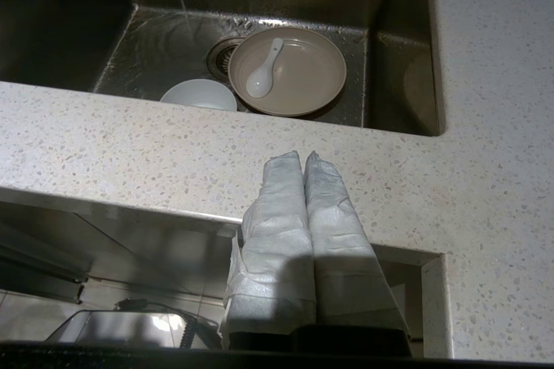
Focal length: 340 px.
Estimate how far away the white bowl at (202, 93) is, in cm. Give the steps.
Real size ≈ 10.8 cm
Edges: (170, 89), (234, 97)
Size in the image = √((234 − 170)² + (97 − 89)²) = 64 px
Depth = focal length × real size / size in the image = 340 × 10.8 / 64 = 57.4 cm
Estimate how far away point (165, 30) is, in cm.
67.7
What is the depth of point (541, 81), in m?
0.320
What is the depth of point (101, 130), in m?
0.291
